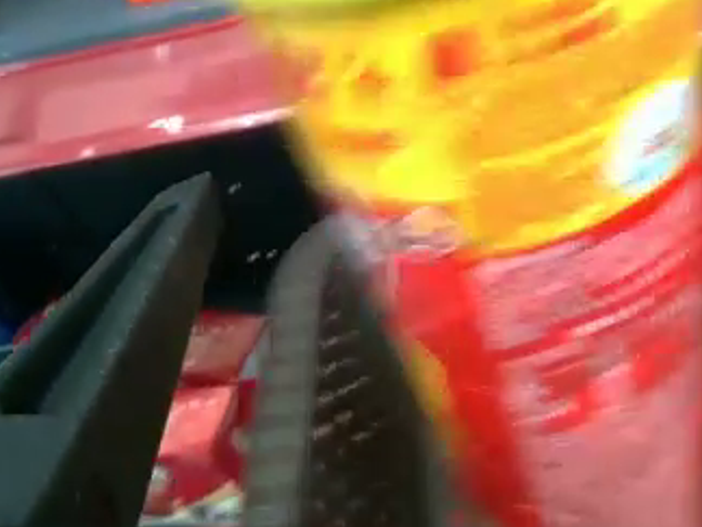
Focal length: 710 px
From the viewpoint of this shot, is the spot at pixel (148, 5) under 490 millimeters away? yes
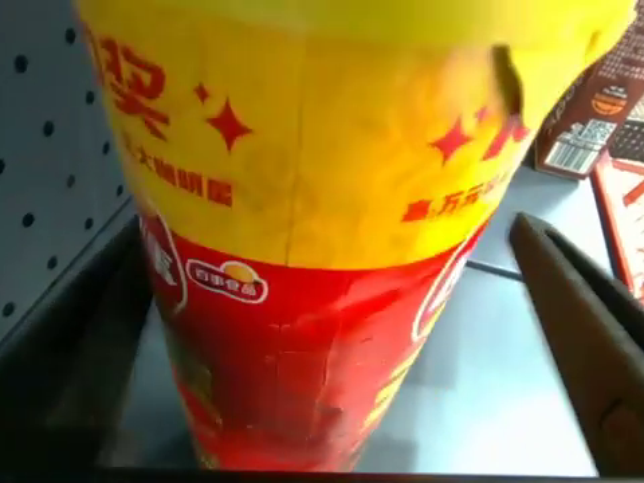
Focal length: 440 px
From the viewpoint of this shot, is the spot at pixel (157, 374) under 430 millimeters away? yes
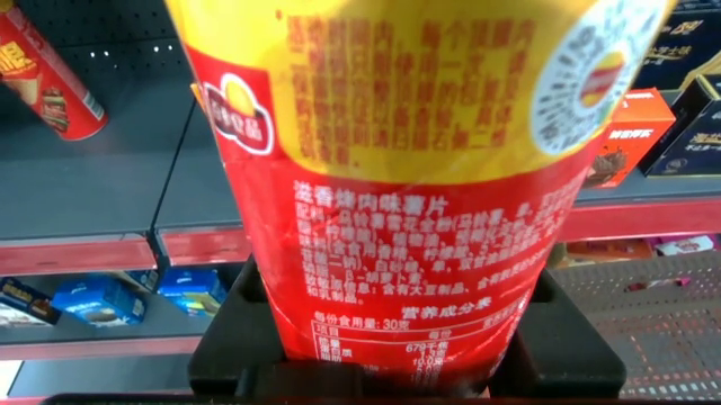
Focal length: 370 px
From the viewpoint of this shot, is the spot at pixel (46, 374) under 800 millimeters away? no
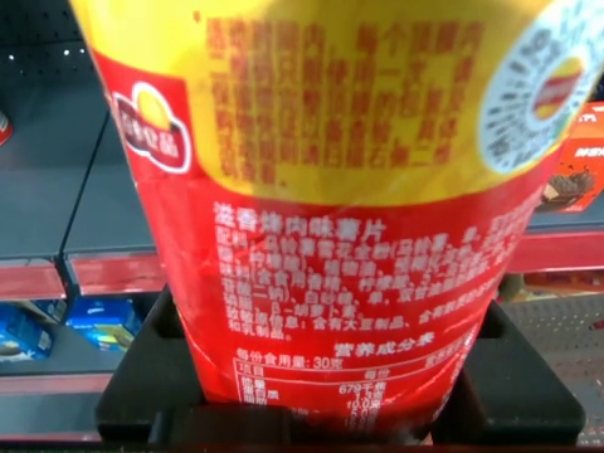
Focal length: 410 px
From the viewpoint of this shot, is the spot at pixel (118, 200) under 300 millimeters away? no
